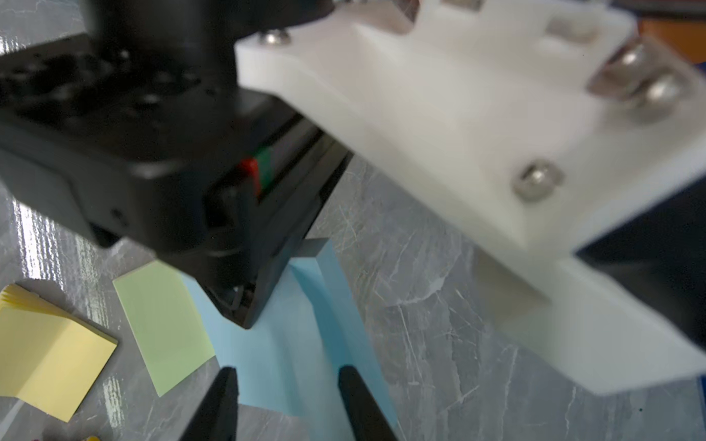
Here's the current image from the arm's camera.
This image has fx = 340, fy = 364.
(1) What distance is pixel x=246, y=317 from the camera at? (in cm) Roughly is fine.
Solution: 12 centimeters
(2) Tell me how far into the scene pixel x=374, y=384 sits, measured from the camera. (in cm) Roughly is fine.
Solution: 13 centimeters
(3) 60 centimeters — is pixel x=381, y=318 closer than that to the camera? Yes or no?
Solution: yes
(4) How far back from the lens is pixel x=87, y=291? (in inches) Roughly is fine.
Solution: 8 inches
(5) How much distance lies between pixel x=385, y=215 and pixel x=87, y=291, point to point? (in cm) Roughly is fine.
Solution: 24 centimeters
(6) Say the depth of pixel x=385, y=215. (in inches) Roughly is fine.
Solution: 12 inches
